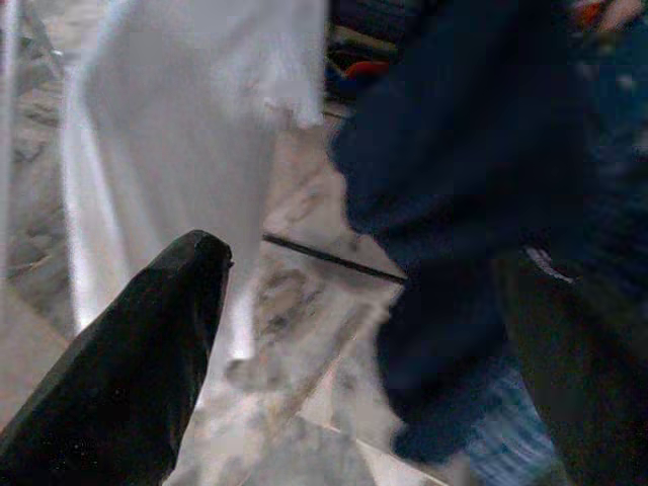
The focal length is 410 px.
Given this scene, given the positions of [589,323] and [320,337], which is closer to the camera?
[589,323]

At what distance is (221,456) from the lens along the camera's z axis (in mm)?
696

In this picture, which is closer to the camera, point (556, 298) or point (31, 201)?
point (556, 298)

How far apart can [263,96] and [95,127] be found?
196 mm

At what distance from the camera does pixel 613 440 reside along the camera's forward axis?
62mm

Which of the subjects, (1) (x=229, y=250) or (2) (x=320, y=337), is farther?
(2) (x=320, y=337)

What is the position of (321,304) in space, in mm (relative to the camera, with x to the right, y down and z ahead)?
(-6, 155, 937)

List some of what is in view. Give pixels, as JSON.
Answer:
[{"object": "white shirt", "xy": [183, 142]}, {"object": "navy garment", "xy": [466, 152]}]

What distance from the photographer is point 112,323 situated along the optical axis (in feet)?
0.20

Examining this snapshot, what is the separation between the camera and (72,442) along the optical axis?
0.171 ft

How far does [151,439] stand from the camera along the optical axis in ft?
0.21

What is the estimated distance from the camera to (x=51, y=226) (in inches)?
36.85

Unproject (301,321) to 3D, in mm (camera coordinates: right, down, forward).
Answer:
(-50, 186, 897)

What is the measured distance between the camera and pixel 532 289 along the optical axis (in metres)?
0.08

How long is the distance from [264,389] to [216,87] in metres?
0.62

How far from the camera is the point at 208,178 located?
1.136 ft

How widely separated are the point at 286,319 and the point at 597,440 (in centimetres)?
85.1

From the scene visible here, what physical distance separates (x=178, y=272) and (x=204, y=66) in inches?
10.86
